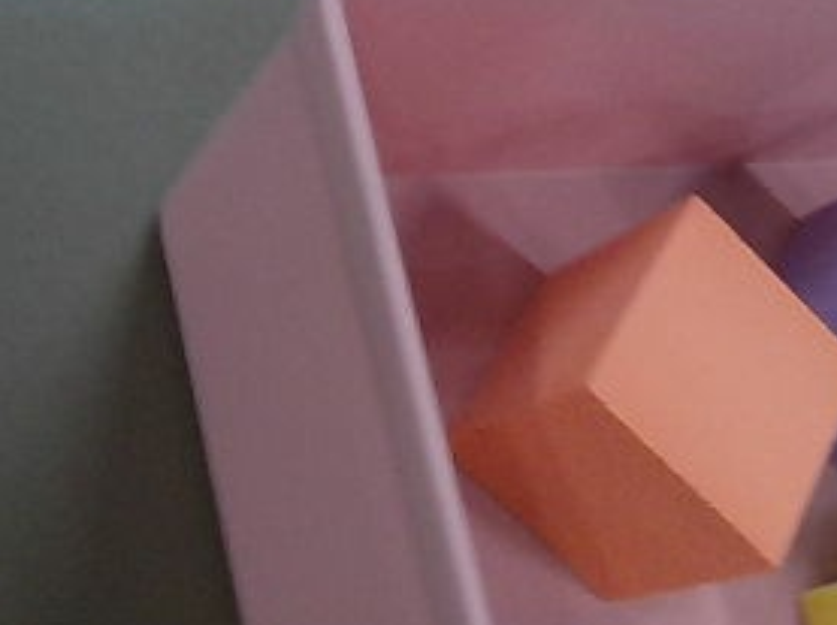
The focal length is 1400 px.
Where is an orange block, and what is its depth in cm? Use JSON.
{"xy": [660, 409], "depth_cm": 30.2}
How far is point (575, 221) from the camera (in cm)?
38.4
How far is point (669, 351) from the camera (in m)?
0.308
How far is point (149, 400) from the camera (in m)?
0.306
